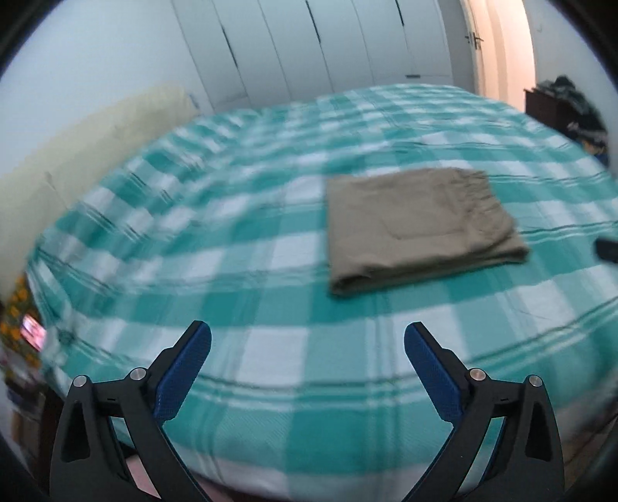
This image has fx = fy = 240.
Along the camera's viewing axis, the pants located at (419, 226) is 12.2 inches out.
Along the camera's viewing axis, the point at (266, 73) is 66.4 inches out.
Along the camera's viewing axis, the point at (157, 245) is 19.2 inches out.
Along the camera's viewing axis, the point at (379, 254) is 11.1 inches out.
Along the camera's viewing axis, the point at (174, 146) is 29.0 inches out.
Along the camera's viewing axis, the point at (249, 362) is 9.9 inches out.
